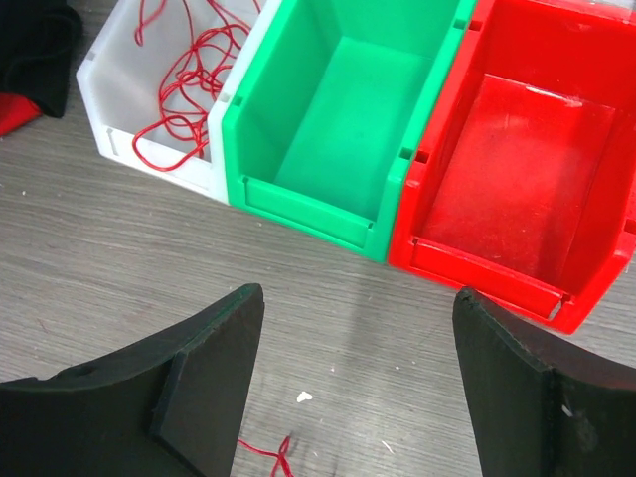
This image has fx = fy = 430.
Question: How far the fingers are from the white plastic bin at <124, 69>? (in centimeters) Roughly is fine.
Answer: 28 cm

